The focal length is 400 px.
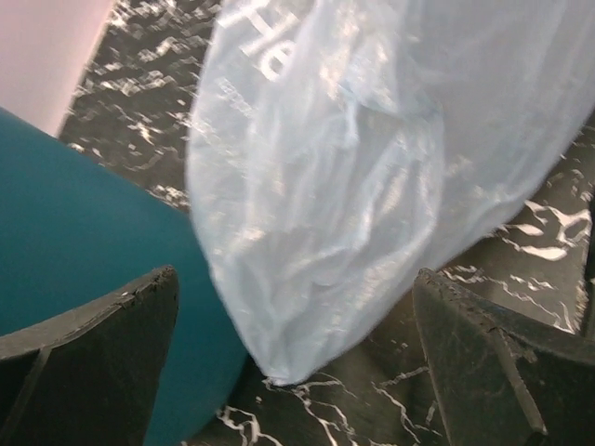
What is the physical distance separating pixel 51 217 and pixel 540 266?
0.296 metres

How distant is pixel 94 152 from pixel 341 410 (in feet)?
1.590

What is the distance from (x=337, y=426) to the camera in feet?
0.989

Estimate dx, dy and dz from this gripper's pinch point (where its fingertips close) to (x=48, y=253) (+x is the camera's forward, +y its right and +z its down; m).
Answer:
(0.028, -0.109, -0.006)

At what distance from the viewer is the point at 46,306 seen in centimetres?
17.3

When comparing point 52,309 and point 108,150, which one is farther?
point 108,150

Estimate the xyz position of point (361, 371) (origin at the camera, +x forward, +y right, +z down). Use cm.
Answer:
(30.6, 4.9, 11.4)

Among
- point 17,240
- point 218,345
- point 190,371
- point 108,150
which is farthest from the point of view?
point 108,150

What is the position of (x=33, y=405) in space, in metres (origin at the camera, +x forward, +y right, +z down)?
(0.068, -0.045, 0.031)

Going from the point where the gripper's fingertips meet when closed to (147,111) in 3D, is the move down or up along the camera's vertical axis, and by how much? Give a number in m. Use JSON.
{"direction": "up", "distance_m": 0.169}

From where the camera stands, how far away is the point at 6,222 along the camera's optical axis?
0.162 m

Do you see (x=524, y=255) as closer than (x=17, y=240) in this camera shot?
No

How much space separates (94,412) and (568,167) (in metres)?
0.321

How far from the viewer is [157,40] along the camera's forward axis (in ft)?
1.932

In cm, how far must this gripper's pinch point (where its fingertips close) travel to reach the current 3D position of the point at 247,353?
23.1

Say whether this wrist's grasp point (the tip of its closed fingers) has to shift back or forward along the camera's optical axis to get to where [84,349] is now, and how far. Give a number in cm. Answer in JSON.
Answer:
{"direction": "back", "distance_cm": 6.6}

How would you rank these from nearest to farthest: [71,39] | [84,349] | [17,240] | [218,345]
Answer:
[84,349], [17,240], [218,345], [71,39]

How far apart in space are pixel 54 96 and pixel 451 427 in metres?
0.743

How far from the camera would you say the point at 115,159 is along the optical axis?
1.780ft

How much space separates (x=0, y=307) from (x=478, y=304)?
17.2 cm

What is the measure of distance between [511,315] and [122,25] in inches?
28.98

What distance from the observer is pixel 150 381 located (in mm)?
120

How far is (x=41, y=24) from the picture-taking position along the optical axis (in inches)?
24.53

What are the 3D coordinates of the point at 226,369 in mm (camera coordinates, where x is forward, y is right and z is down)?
(306, -54, 112)

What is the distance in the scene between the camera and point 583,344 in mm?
79

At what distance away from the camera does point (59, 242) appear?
183 millimetres

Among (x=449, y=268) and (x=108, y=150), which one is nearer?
(x=449, y=268)
